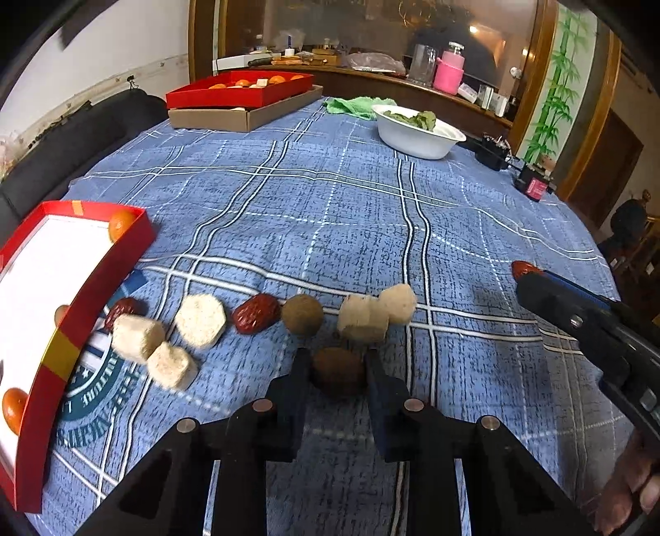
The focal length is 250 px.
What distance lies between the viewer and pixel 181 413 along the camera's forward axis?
10.1 cm

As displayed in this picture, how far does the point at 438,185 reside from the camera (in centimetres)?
26.7

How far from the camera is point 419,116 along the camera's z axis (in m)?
0.302

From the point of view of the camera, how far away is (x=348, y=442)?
4.12 inches

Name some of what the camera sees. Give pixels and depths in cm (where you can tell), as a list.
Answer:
- red date [256, 318]: 12.6 cm
- brown round fruit [302, 314]: 12.7 cm
- cardboard box [239, 89]: 29.0 cm
- red tray [103, 280]
- red-labelled jar [534, 186]: 30.2 cm
- green cloth [359, 105]: 41.3 cm

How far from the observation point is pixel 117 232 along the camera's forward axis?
0.450 feet

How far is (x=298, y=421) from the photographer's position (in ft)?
0.250

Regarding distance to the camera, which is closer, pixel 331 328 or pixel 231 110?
pixel 331 328

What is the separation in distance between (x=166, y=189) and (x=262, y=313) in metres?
0.203

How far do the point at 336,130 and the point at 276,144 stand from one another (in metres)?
0.116

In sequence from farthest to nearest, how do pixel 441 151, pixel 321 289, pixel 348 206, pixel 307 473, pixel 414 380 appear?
pixel 441 151, pixel 348 206, pixel 321 289, pixel 414 380, pixel 307 473

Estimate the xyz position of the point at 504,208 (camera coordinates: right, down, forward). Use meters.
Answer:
(0.227, -0.111, 0.264)

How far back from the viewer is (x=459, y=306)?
16.1cm

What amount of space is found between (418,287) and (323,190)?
128 mm

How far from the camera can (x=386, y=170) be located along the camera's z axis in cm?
26.8

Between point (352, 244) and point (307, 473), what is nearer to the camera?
point (307, 473)

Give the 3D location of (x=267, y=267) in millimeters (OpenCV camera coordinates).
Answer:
(-40, -16, 154)

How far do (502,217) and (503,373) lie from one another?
0.208 m
